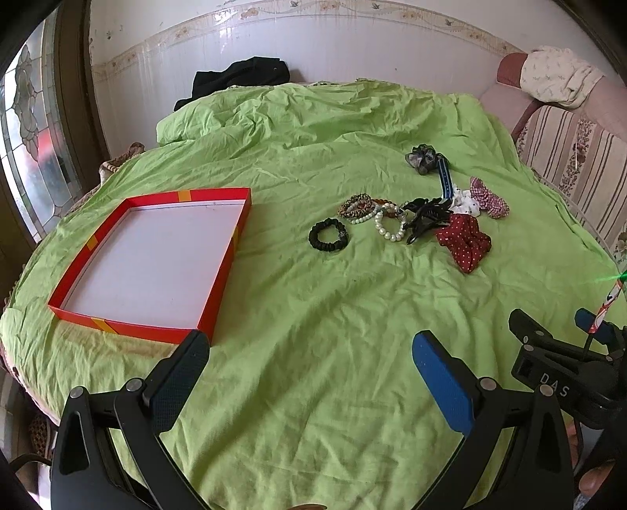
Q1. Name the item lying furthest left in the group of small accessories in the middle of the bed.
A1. It is a black beaded bracelet.

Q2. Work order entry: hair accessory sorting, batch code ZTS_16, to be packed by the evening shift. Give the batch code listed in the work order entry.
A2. ZTS_16

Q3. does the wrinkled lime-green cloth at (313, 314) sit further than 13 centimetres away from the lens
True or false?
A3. true

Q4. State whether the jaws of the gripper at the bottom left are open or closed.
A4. The gripper's jaws are open.

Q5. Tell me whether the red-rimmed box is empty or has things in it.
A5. The red-rimmed box is empty.

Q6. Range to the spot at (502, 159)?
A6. 47.1 centimetres

